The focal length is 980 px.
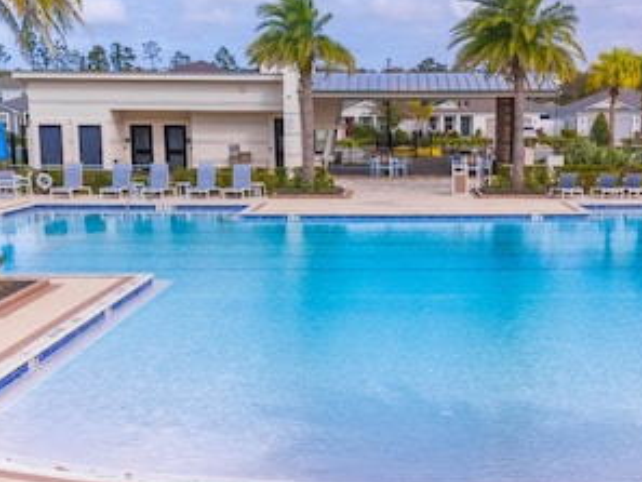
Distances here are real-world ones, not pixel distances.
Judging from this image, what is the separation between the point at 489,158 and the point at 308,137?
9015 millimetres

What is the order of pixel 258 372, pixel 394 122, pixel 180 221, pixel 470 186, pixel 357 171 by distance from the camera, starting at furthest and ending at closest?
pixel 394 122
pixel 357 171
pixel 470 186
pixel 180 221
pixel 258 372

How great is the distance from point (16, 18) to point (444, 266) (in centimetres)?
787

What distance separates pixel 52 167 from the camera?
103ft

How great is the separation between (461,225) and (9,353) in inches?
528

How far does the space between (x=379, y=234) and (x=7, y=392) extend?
478 inches

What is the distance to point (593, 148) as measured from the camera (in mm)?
31463

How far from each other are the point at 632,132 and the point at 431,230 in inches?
1781

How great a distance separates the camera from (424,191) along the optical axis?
29.0m

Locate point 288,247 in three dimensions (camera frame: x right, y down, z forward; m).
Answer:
(-0.62, 0.13, 19.37)

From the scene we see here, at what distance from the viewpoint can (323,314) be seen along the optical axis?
1343 cm

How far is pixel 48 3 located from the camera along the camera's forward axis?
44.1ft

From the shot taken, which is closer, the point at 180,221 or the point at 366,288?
the point at 366,288

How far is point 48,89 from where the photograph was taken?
3175 centimetres

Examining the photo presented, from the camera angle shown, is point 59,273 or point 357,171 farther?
point 357,171

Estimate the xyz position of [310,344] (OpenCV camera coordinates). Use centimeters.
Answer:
(-12, 126, 1179)

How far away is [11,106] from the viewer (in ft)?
129

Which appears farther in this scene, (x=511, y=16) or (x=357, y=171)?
(x=357, y=171)

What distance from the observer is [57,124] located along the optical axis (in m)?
32.1

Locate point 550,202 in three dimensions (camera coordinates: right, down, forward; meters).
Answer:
(6.11, -1.04, 25.65)

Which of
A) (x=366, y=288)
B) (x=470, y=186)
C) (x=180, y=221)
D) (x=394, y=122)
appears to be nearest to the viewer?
(x=366, y=288)

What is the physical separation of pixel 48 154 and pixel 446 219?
1538 centimetres

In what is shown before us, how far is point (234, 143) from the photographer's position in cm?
3348
